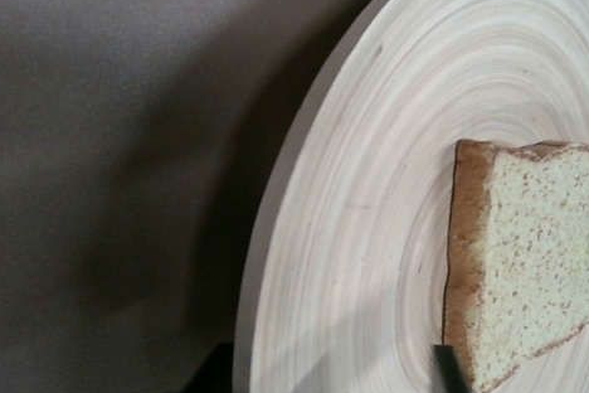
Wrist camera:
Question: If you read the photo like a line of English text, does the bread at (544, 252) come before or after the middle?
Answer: After

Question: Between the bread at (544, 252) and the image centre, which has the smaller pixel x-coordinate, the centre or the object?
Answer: The centre

